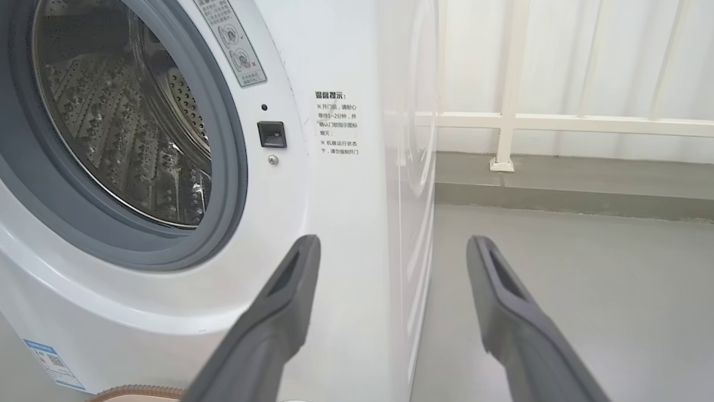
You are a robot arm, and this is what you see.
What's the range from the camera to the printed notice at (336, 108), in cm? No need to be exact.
Approx. 26 centimeters

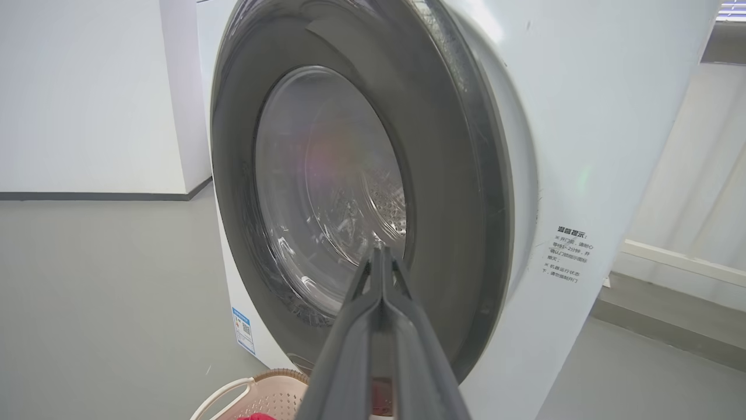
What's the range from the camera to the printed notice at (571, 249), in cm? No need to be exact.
Approx. 25 centimeters

